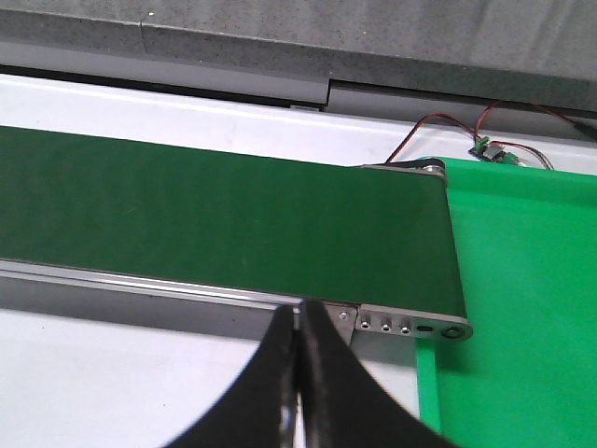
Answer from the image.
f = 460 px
The range from the camera to the spot at pixel <130, 108> is fifty-eight centimetres.
The range from the camera to the spot at pixel <145, 315> is thirty-seven centimetres.
The range from the camera to the spot at pixel <110, 25> is fifty-four centimetres.
The range from the camera to the spot at pixel <170, 233> is thirty-six centimetres.
The range from the camera to the spot at pixel <90, 96> is fifty-nine centimetres.
